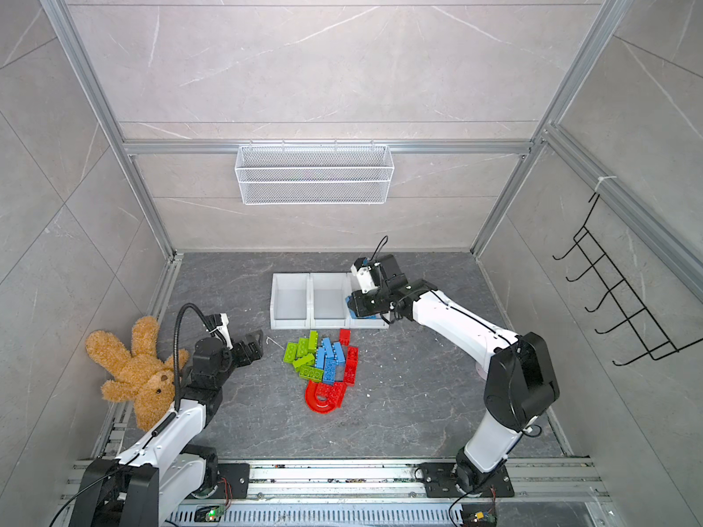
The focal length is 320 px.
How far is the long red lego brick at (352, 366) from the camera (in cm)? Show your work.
Physical span ≈ 11.7 cm
Edges: (350, 387), (353, 346)
Span in pixels = √((353 - 350)² + (387 - 346)²) = 41 px
Depth = focal length · physical span / span in pixels = 320 · 11.7 / 41 = 91.3 cm
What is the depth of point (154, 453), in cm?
46.6
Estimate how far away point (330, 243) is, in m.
1.25
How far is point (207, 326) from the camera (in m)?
0.74
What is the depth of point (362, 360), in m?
0.95
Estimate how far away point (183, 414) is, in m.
0.57
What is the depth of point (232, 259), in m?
1.21
